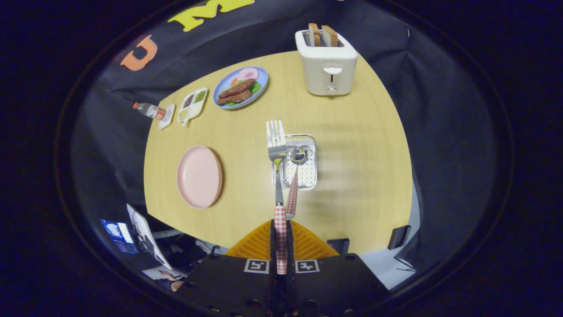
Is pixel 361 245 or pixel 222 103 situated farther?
pixel 222 103

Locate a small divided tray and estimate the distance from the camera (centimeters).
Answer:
(192, 104), 43.5 centimeters

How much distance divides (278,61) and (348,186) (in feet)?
1.745

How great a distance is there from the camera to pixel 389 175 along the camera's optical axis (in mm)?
277

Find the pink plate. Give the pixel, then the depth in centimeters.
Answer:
(199, 177), 38.3 centimeters

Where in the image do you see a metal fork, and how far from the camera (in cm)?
[276, 145], 16.3 cm

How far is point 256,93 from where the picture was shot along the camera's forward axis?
1.151 ft

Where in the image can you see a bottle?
(148, 110)

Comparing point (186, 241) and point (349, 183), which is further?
point (186, 241)

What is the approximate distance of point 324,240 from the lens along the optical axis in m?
0.283

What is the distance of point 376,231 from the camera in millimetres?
257

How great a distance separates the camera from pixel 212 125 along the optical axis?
40.7cm

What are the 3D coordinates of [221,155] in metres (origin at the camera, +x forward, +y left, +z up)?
(0.382, 0.187, 0.020)

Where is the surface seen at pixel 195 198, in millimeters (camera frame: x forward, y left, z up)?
(372, 286, -136)

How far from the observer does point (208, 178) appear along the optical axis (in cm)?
37.4

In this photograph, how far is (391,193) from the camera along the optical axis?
0.268 m

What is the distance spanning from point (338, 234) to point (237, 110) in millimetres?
480

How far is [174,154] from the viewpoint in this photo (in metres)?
0.431

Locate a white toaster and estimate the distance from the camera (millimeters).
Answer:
[328, 61], 202 millimeters

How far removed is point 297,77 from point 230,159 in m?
0.354

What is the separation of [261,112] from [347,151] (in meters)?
0.261

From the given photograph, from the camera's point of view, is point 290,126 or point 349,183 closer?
point 349,183

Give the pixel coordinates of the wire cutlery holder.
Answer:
(308, 176)
